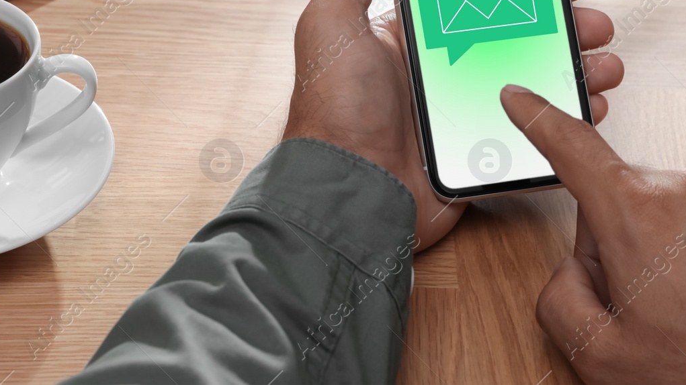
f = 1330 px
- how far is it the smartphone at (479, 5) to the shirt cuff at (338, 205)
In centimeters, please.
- 9.9cm.
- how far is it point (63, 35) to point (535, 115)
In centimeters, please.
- 21.0cm.
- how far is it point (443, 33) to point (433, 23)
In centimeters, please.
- 0.6cm.
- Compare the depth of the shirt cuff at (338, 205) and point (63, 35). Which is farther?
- Point (63, 35).
